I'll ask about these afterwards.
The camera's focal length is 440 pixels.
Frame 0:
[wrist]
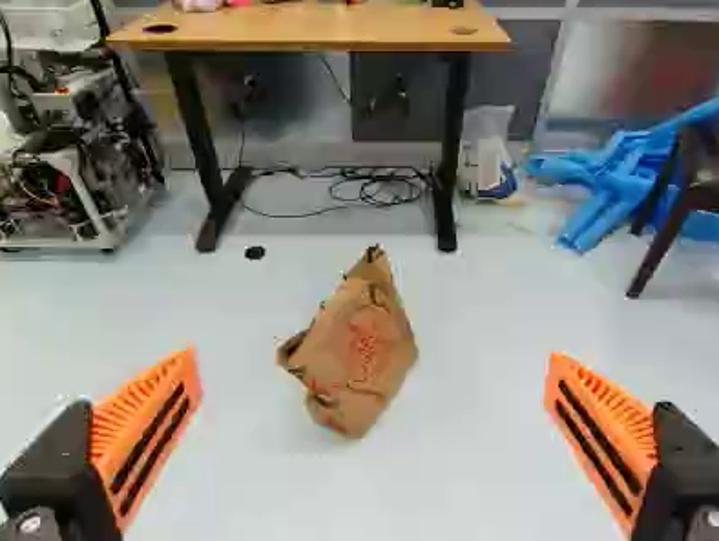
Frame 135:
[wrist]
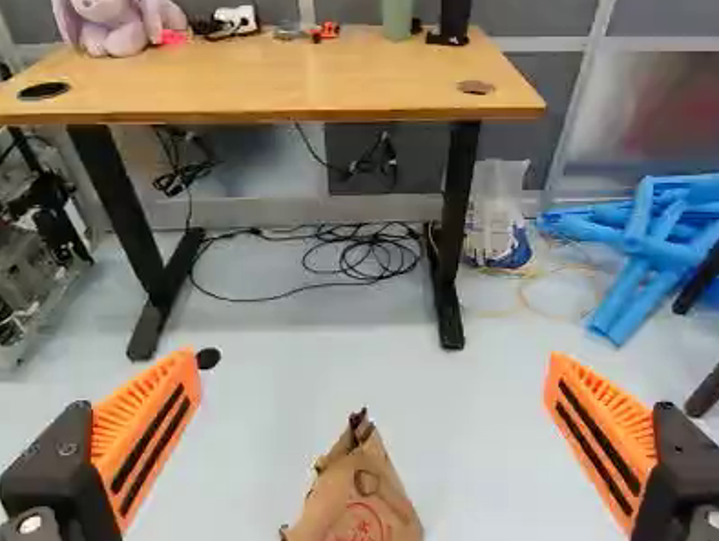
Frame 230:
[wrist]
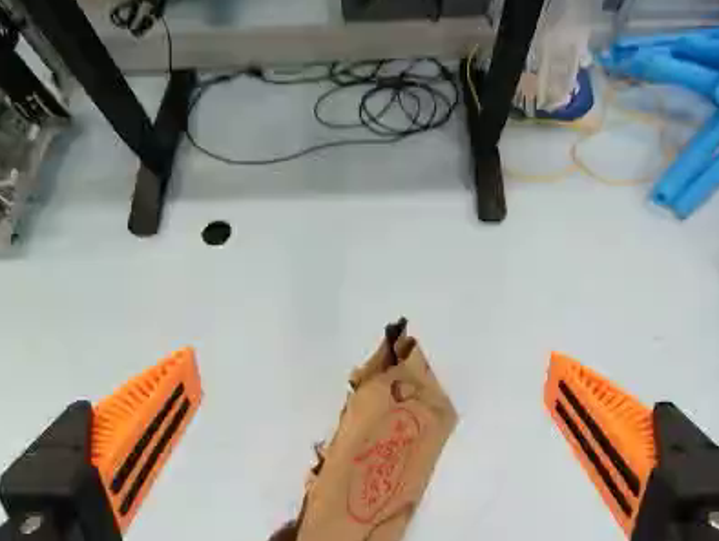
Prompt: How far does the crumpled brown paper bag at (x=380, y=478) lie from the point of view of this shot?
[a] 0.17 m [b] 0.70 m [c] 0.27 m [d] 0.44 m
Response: b

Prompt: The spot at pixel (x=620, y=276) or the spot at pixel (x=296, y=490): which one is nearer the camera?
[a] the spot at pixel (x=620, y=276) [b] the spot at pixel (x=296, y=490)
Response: b

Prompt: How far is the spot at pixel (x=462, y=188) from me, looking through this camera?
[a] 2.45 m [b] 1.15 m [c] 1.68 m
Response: b

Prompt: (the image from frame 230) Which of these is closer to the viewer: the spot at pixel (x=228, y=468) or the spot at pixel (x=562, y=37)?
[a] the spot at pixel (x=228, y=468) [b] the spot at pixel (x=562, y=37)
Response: a

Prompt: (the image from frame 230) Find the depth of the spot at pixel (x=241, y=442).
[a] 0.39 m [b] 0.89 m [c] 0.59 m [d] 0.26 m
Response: b

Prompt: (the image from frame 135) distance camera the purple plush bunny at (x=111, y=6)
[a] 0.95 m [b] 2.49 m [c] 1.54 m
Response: a

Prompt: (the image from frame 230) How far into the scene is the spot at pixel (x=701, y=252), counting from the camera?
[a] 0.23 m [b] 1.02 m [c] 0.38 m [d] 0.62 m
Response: b

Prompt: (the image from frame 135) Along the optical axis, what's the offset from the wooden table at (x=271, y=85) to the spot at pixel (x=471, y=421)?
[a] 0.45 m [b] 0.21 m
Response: b

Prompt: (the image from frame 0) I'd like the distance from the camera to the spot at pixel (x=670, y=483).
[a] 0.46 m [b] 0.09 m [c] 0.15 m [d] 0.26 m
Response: b

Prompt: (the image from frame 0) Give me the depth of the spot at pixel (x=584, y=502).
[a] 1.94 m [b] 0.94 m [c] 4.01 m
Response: b

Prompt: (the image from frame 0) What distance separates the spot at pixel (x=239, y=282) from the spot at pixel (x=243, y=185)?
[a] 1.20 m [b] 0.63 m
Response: b

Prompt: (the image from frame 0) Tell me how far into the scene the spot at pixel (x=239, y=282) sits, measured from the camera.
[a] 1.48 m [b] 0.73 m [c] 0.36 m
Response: a

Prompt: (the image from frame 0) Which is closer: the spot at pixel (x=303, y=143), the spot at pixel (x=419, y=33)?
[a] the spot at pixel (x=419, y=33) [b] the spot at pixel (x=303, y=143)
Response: a

